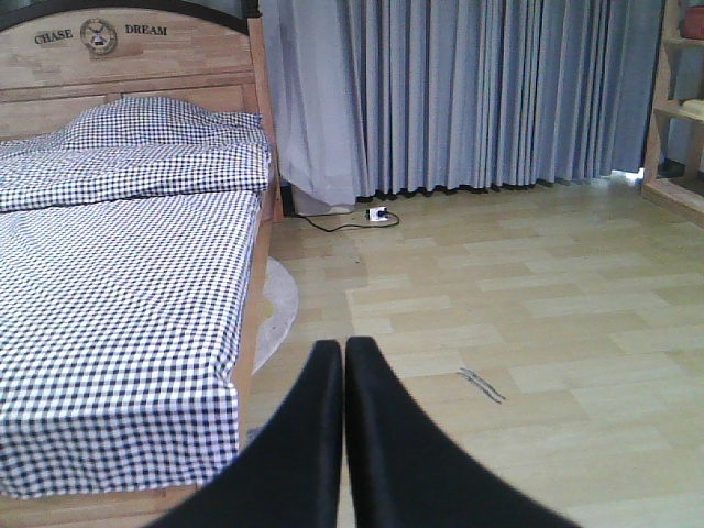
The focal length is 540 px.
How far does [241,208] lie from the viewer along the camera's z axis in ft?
5.51

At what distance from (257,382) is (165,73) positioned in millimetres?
1285

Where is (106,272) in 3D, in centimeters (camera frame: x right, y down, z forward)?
(-48.8, 6.6, 114.2)

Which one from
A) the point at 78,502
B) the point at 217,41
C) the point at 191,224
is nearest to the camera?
the point at 78,502

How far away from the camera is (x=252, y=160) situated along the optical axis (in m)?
1.97

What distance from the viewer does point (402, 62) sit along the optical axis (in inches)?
113.93

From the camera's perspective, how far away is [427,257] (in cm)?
240.4

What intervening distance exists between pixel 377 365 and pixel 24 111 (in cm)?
249.6

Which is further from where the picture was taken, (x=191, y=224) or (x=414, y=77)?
(x=414, y=77)

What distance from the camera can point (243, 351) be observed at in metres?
1.17

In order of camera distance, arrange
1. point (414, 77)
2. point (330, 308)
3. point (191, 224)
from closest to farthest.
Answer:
point (191, 224) < point (330, 308) < point (414, 77)

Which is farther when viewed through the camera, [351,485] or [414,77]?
[414,77]

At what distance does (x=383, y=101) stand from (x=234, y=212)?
1.56 metres

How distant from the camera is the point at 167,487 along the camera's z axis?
3.155ft

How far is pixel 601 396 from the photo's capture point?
1524 mm

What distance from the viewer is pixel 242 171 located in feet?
6.16

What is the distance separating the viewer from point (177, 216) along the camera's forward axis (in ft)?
4.83

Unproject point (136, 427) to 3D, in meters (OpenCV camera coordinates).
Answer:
(-0.337, 0.308, 0.907)

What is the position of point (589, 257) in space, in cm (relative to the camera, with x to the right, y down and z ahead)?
(103.9, 7.3, 231.3)

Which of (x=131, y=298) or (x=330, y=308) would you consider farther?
(x=330, y=308)

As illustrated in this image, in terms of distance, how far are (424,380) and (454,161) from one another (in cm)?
175.9

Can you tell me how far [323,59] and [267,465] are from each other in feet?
9.34

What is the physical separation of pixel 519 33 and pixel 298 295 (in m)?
1.86
